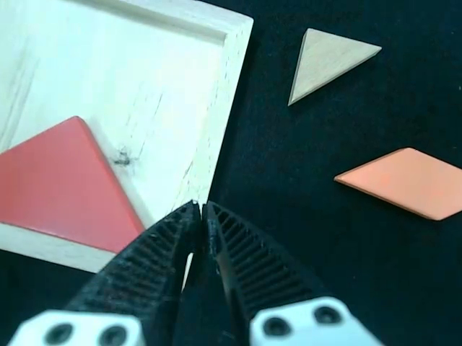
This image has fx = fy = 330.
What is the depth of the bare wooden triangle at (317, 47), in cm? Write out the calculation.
Actual span ≈ 2.6 cm
Edge pixels: (306, 29), (335, 78)
Apparent span = √((335 − 306)² + (78 − 29)²) = 57 px
Depth = focal length × actual span ÷ apparent span = 330 × 2.6 ÷ 57 = 15.1 cm
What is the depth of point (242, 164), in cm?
15.0
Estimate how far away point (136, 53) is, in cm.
15.0
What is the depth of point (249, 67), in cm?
15.3
